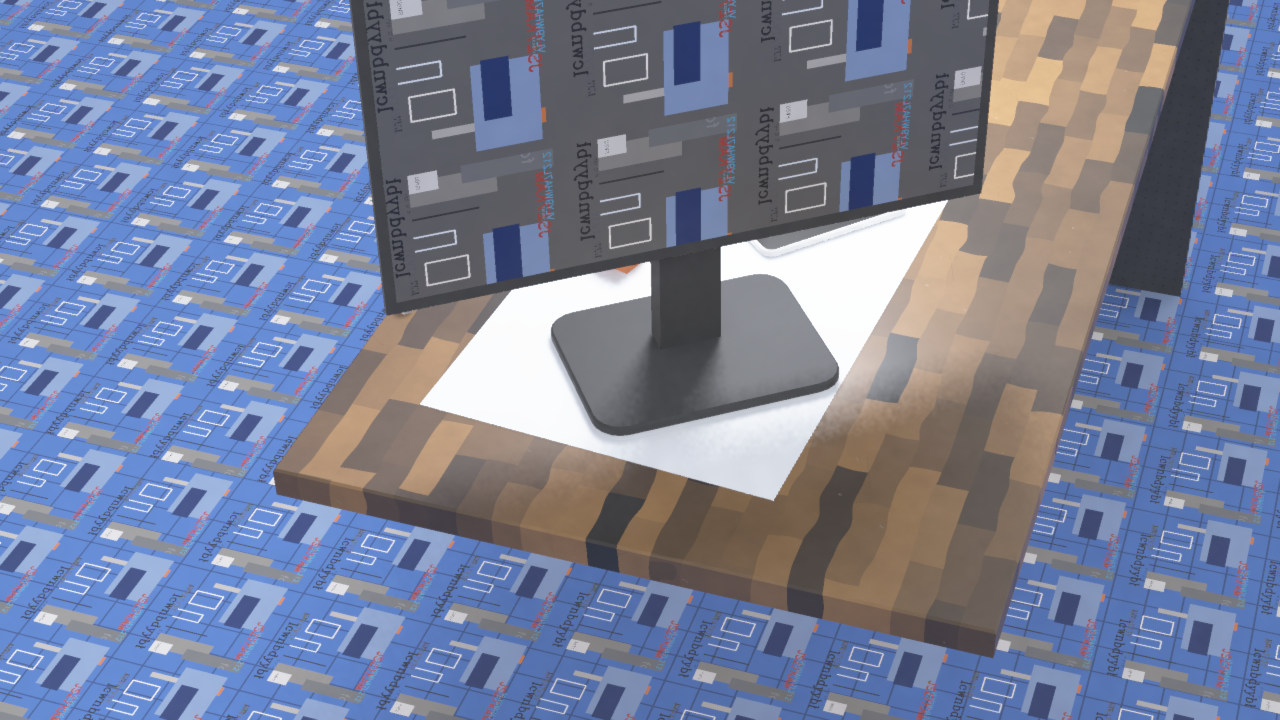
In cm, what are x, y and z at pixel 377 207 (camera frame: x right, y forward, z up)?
(-20.4, 170.2, 11.8)

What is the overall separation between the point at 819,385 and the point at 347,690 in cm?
102.1

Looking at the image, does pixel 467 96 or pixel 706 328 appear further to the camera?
pixel 706 328

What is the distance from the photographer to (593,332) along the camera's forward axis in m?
1.911

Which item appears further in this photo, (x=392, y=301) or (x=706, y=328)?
(x=706, y=328)

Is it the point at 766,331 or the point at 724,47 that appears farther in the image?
the point at 766,331

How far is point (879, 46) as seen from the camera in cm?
176.1

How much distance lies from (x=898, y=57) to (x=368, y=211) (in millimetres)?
1806

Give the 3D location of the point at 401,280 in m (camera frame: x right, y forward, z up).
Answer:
(-0.190, 1.749, 0.063)

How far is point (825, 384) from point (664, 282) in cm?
16.1

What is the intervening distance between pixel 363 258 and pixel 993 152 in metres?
1.442

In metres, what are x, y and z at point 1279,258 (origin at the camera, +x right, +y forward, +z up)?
(0.966, 3.314, 0.153)

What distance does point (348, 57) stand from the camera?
3.843 m

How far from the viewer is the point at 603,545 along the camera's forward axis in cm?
171.5

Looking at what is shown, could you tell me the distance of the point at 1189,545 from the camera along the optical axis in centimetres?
282.3

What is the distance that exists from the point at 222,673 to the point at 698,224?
1.145 metres

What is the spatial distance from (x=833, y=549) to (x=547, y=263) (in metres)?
0.329

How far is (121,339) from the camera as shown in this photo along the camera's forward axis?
3.213 m

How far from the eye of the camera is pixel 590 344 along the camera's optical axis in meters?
1.898

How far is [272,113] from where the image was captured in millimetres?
3701

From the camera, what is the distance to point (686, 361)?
1.876 m
